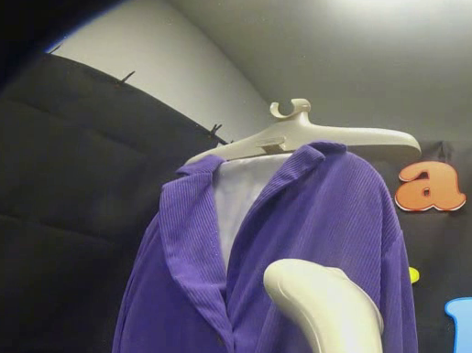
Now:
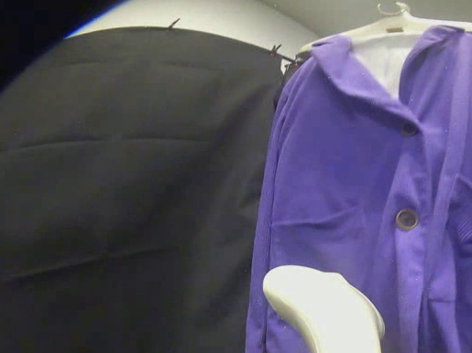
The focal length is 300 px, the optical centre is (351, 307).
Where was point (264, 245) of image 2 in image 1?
out of view
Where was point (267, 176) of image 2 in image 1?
[117, 342]
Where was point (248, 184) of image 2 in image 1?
hidden
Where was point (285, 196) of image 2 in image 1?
out of view
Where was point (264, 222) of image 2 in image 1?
out of view
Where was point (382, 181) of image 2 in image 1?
out of view
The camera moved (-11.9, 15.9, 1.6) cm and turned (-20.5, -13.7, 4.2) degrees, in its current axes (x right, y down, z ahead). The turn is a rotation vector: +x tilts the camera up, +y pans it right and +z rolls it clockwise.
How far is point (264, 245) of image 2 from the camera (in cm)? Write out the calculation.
Match in image 1: out of view, so can't triangulate
Depth ≈ 39.8 cm
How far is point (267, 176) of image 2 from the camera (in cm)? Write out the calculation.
Match in image 1: (117, 342)
Lens distortion: too large to triangulate
Depth ≈ 37.6 cm
